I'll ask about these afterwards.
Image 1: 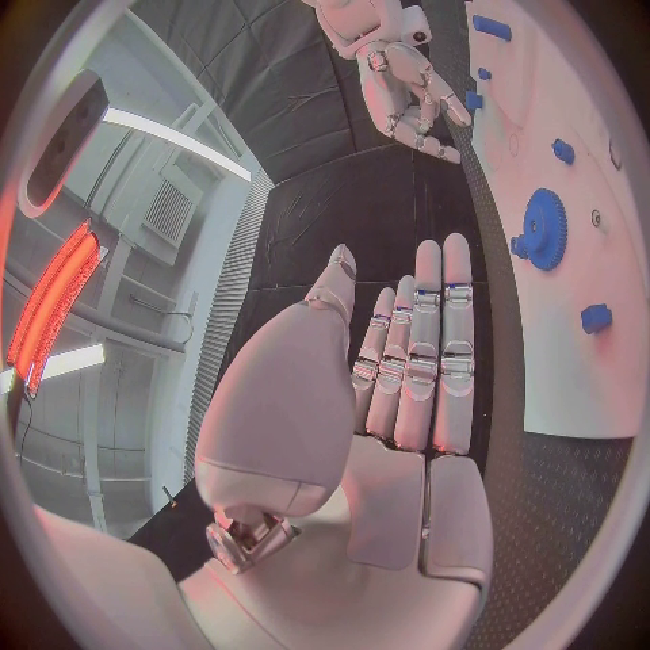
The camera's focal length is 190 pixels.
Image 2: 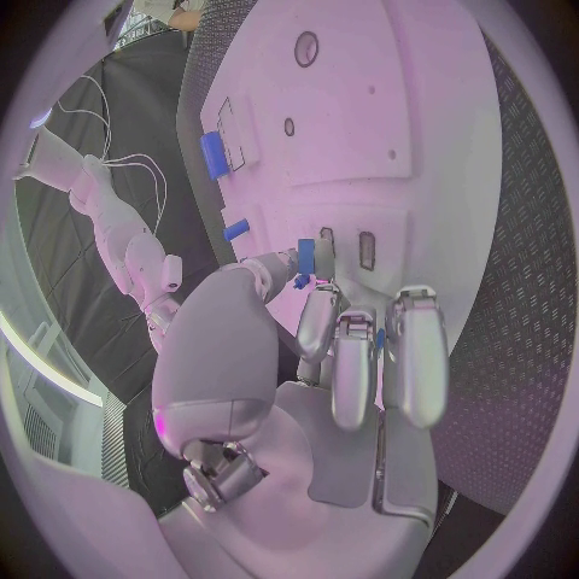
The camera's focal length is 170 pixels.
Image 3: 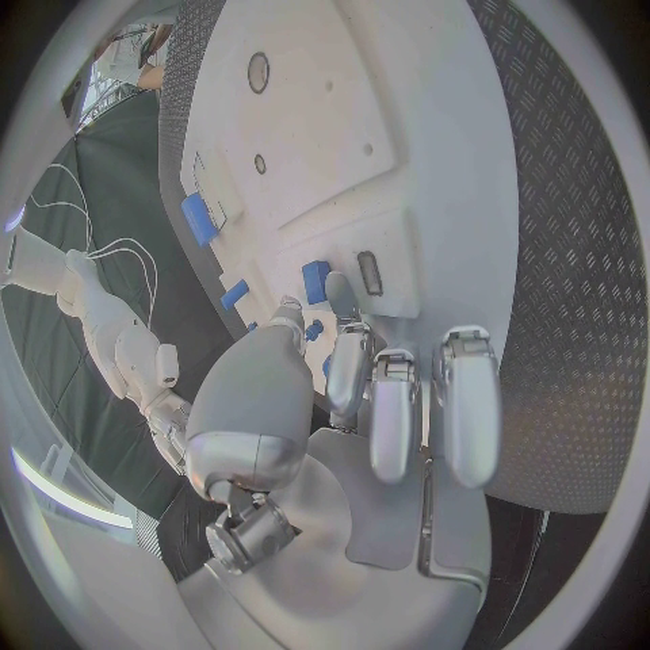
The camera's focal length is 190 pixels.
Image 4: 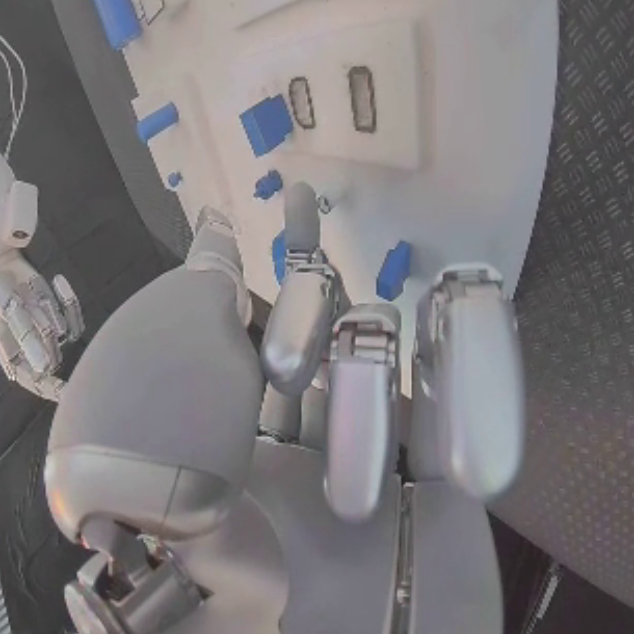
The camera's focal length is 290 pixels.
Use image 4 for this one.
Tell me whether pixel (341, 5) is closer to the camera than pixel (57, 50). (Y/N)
Y.
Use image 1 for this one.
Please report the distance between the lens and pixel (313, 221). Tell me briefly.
Looks like 3.4ft.
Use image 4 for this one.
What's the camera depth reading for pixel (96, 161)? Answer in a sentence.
The camera is 2.4ft from pixel (96, 161).
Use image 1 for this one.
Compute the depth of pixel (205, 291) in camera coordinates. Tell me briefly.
Somewhere near 4.8ft.
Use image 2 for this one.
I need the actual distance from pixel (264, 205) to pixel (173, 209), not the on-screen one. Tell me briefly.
Somewhere around 3.0ft.
